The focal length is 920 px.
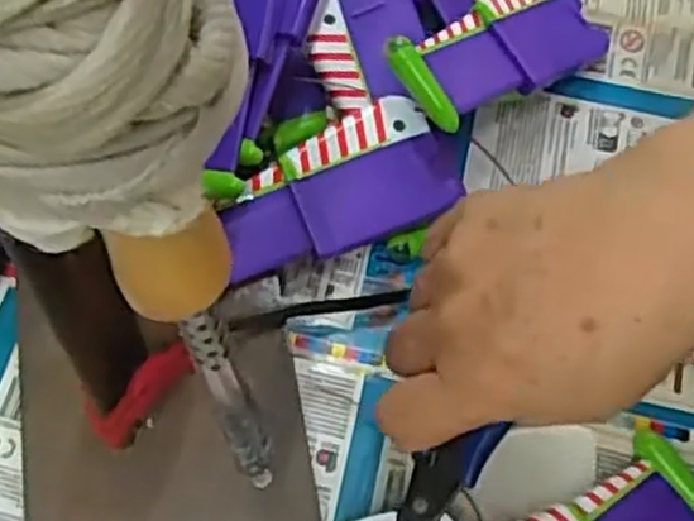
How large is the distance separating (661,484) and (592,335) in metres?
0.10

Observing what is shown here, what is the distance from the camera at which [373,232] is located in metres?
0.36

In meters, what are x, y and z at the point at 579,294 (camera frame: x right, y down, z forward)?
(0.068, 0.009, 0.275)

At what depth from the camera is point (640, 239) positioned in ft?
0.88

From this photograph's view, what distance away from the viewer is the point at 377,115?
1.233 ft

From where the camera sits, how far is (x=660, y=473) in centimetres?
35.0

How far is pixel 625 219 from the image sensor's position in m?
0.27

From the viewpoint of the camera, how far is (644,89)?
426mm

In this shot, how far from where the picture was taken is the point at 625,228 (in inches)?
10.64

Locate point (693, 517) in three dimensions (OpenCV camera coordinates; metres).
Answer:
(0.124, 0.091, 0.344)

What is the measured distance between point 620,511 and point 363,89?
19.0cm

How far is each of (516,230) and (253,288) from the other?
11.7 centimetres

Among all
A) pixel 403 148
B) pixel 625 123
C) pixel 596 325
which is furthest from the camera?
pixel 625 123

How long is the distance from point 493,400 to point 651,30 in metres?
0.23

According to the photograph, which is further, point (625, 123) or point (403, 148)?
point (625, 123)

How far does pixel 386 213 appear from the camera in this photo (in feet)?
1.20

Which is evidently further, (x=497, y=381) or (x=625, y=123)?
(x=625, y=123)

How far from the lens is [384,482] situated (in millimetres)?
351

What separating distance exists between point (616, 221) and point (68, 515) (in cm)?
20.7

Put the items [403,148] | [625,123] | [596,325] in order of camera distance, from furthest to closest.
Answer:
1. [625,123]
2. [403,148]
3. [596,325]

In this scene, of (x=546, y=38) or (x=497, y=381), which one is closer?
(x=497, y=381)

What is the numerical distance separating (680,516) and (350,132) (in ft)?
0.61

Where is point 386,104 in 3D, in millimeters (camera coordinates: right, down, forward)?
(16, -65, 378)
